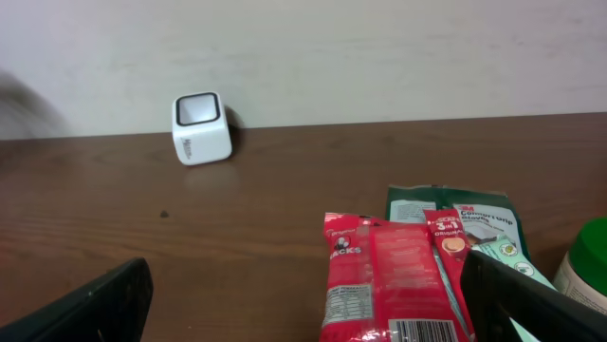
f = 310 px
Sweeping a vertical line from the image's left edge toward its right, would it reach the white barcode scanner before the dark green packet at (486, 209)?
yes
Sorting objects by depth in ascending order, with depth measured from the camera, which comes first, the white barcode scanner or the red snack packet at (446, 226)?
the red snack packet
If this photo were mirrored by mistake, on which side of the dark green packet at (486, 209) would the white barcode scanner appear, right or left?
right
If this photo were printed and then turned round through a full circle, which side would the red snack packet at (446, 226) be on, right or left?
right
If you cropped rows off the bottom of the photo one at a time, which of the red snack packet at (446, 226) or the white barcode scanner would disappear first?
the red snack packet
